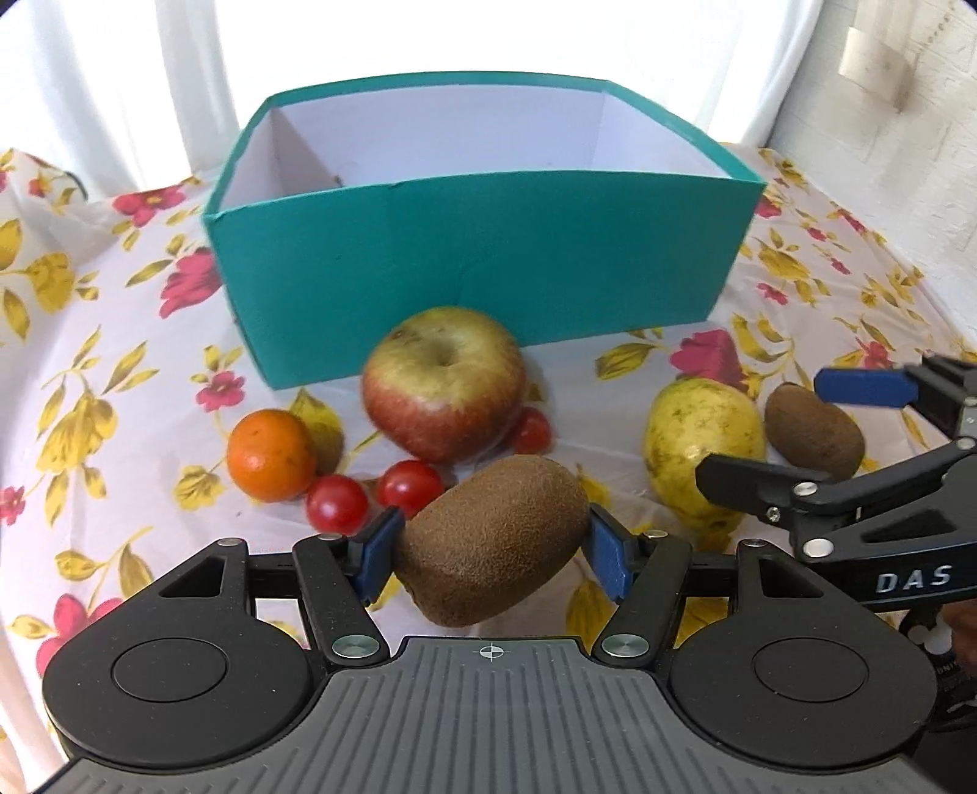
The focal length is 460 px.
<question>Someone says the red apple is nearer to the camera than the kiwi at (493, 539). Are they right?
(A) yes
(B) no</question>
<answer>(B)</answer>
<question>If the camera focused exactly on the red apple, would the kiwi be blurred because it lies in front of the focus or behind the focus?
(A) behind the focus
(B) in front of the focus</question>
<answer>(B)</answer>
